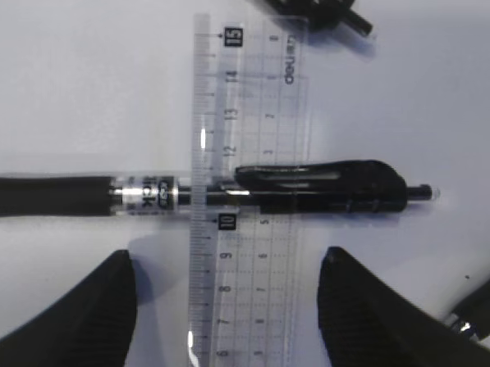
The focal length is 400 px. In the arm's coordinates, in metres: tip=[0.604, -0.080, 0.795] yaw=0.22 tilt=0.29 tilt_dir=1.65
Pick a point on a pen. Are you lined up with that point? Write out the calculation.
Pen: at (187, 194)
Going straight down, the gripper lands at: (224, 257)
Gap right in the picture ≈ -0.011 m
Gap up in the picture ≈ 0.020 m
Picture right, in the arm's axes = (cos(yaw), sin(yaw)) = (cos(0.22), sin(0.22)) = (0.976, 0.218)
Picture up, in the arm's axes = (-sin(yaw), cos(yaw)) = (-0.218, 0.976)
Move = gap right · picture right + gap up · picture up = -0.011 · (0.976, 0.218) + 0.020 · (-0.218, 0.976) = (-0.015, 0.017) m
New position = tip + move = (0.604, -0.080) + (-0.015, 0.017) = (0.589, -0.063) m
Distance to move = √((-0.015)² + 0.017²) = 0.023 m
Lined up (within 0.02 m)? 0.023 ≥ 0.02, so no
